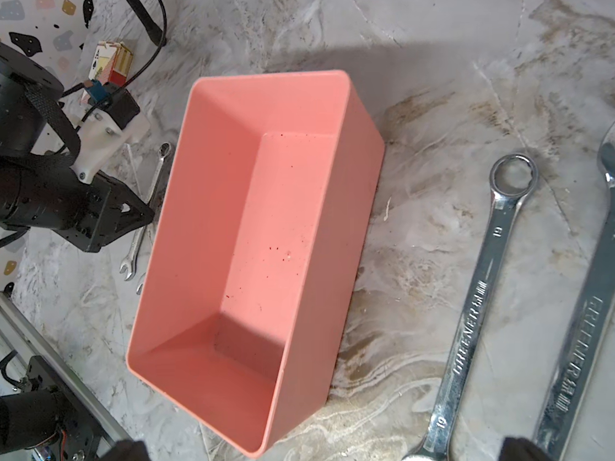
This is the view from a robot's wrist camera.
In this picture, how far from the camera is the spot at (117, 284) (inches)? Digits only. 19
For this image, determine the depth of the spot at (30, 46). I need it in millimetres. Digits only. 653
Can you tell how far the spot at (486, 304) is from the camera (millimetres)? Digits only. 237
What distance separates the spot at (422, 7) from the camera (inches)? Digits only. 12
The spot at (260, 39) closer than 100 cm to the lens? Yes.
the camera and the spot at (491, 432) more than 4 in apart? Yes.
